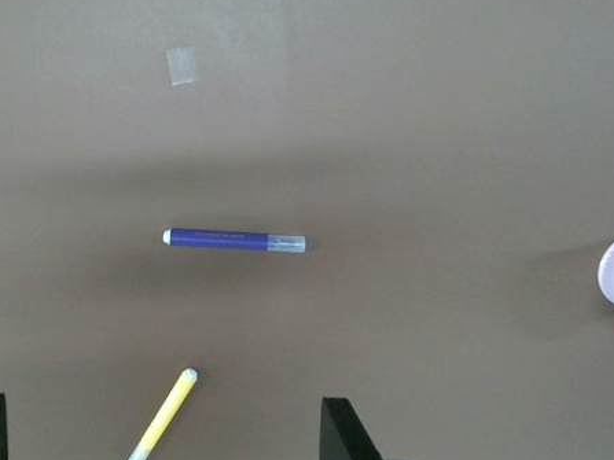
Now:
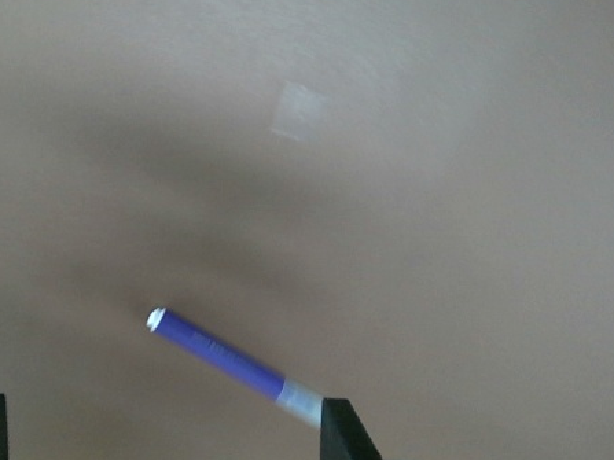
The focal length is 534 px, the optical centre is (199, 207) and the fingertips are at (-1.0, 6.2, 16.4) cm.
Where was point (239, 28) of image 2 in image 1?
[122, 35]
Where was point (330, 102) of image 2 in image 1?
[197, 49]
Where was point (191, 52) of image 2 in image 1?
[103, 64]
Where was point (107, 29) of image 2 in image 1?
[48, 76]
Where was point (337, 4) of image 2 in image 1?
out of view
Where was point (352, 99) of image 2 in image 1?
[209, 40]
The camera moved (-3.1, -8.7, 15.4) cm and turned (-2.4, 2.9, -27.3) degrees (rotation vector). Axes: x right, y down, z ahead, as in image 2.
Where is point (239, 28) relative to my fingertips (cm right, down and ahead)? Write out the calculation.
Match in image 1: (122, 35)
Lens distortion: small
Without the rotation = (122, 35) rotated by (2.4, -2.9, 27.3) degrees = (189, -13)
Parallax in x = 189 - 239 = -50 px
Pixels from centre = 189 - 199 = -10 px
Depth = (focal length * move right - pixels from centre * move ahead) / parallax = (534 * (-3.1) - (-10) * 15.4) / (-50) = (-1655.4 - (-154)) / (-50) = -1501.4 / (-50) = 30.0 cm
Right of the camera = (x - centre x) * depth / focal length = (239 - 199) * 30.0 / 534 = 2.2 cm
Down from the camera = (y - centre y) * depth / focal length = (28 - 207) * 30.0 / 534 = -10.1 cm
Offset = (right, down, depth) - fingertips = (2.2, -10.1, 30.0) - (-1.0, 6.2, 16.4) = (3.2, -16.3, 13.6) cm
Between the fingers? no
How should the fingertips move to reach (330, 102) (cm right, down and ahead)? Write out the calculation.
Match in image 1: (197, 49)
Lens distortion: small
Without the rotation = (197, 49) rotated by (2.4, -2.9, 27.3) degrees = (250, 36)
Parallax in x = 250 - 330 = -80 px
Pixels from centre = 250 - 199 = 51 px
Depth = (focal length * move right - pixels from centre * move ahead) / parallax = (534 * (-3.1) - 51 * 15.4) / (-80) = (-1655.4 - 785.4) / (-80) = -2440.8 / (-80) = 30.5 cm
Right of the camera = (x - centre x) * depth / focal length = (330 - 199) * 30.5 / 534 = 7.5 cm
Down from the camera = (y - centre y) * depth / focal length = (102 - 207) * 30.5 / 534 = -6.0 cm
Offset = (right, down, depth) - fingertips = (7.5, -6.0, 30.5) - (-1.0, 6.2, 16.4) = (8.5, -12.2, 14.1) cm
Between the fingers? no
